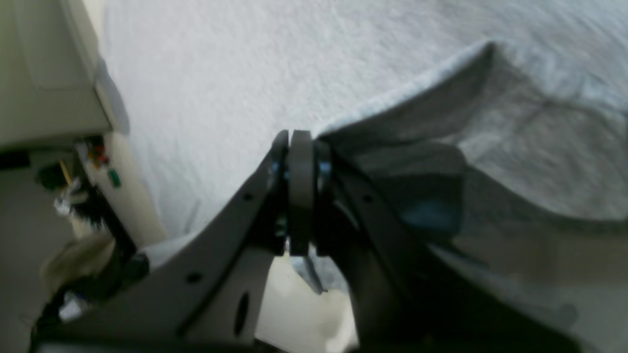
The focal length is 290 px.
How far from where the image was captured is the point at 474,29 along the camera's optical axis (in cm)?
12.2

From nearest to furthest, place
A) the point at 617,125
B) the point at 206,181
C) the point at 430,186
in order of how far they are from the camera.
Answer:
the point at 617,125, the point at 430,186, the point at 206,181

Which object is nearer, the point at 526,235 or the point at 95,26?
the point at 526,235

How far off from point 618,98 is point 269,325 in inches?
13.85

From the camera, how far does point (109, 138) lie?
619 millimetres

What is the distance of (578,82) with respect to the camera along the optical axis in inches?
3.77

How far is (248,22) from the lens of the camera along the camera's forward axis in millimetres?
212

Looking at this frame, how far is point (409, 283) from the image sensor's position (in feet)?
0.186

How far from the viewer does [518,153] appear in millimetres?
113

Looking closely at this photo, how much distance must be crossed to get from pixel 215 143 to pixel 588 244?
287 mm

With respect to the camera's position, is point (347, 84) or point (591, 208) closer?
point (591, 208)

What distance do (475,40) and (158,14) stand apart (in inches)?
12.59

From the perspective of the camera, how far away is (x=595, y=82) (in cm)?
9.5

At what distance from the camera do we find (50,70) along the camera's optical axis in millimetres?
536

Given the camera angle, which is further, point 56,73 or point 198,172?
point 56,73

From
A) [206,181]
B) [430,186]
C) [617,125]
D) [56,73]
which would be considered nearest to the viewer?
[617,125]

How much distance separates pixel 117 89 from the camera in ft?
1.566

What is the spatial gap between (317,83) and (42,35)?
65.6 cm

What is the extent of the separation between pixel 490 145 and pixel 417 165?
3.0 centimetres

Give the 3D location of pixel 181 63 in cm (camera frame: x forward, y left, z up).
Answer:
(30.1, 14.2, 12.0)

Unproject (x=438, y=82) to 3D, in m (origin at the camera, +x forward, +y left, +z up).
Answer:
(0.109, -0.047, 0.035)

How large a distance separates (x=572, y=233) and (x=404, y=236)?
0.289ft

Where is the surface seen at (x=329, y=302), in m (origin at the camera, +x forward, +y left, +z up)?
(0.238, -0.013, -0.105)
